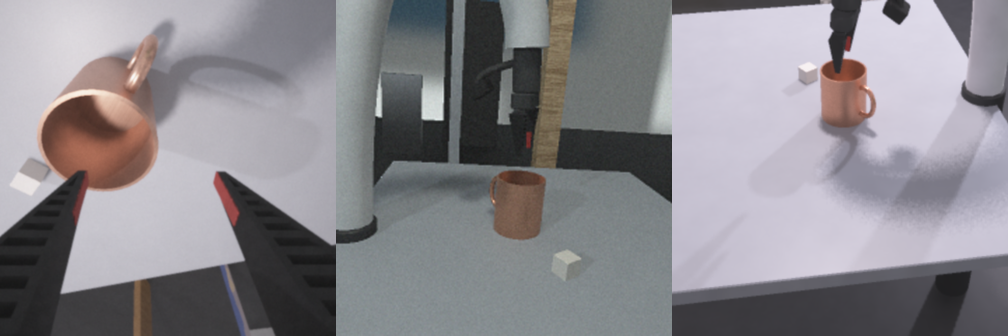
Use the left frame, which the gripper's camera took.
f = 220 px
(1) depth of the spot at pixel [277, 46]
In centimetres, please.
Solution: 22.1 cm
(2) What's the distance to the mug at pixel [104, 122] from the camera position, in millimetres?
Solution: 244 mm
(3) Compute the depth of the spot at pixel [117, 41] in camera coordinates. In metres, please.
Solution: 0.195 m
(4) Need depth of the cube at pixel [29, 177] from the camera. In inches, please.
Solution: 9.9 in
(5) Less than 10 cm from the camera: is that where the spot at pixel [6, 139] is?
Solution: no
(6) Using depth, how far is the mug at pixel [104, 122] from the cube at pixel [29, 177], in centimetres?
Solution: 11.8 cm
